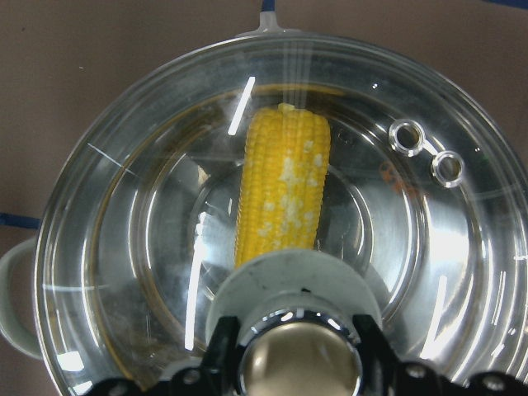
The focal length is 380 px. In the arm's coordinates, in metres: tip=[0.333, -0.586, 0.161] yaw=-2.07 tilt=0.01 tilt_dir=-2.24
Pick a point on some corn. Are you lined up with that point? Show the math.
Corn: at (289, 138)
Going straight down, the gripper lands at: (293, 336)
Offset right in the picture ≈ 0.004 m
Offset up in the picture ≈ 0.084 m
Picture right, in the arm's axes = (cos(yaw), sin(yaw)) = (cos(-2.07), sin(-2.07)) = (-0.479, -0.878)
Picture up, in the arm's axes = (-sin(yaw), cos(yaw)) = (0.878, -0.479)
Move = offset right × picture right + offset up × picture up = 0.004 × (-0.479, -0.878) + 0.084 × (0.878, -0.479) = (0.072, -0.044) m
Goal = tip + move = (0.333, -0.586) + (0.072, -0.044) = (0.405, -0.630) m
Distance to move = √(0.072² + (-0.044)²) = 0.084 m
Lined up (within 0.02 m)? 0.084 ≥ 0.02, so no
